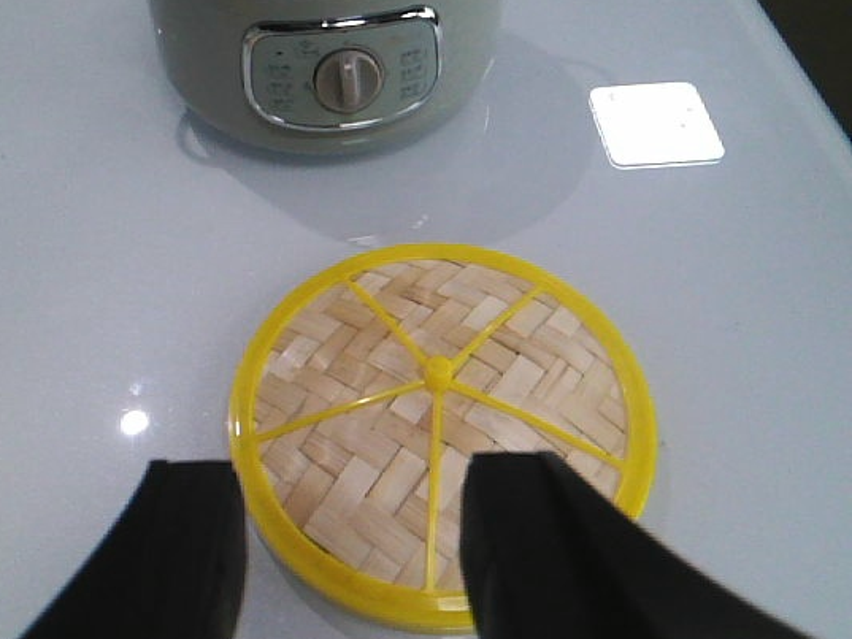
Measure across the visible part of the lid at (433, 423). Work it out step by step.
Real size ≈ 22.1 cm
Endpoints: (267, 538), (599, 310)
Size in the image = √((599 − 267)² + (538 − 310)²) = 403 px
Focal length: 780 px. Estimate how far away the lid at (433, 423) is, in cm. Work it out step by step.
Distance from the camera = focal length × real size ÷ size in the image = 780 × 22.1 ÷ 403 = 42.8 cm
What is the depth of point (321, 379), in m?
0.411
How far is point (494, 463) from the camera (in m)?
0.108
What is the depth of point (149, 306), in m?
0.483
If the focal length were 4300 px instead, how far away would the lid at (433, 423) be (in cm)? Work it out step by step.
Distance from the camera = focal length × real size ÷ size in the image = 4300 × 22.1 ÷ 403 = 235.8 cm
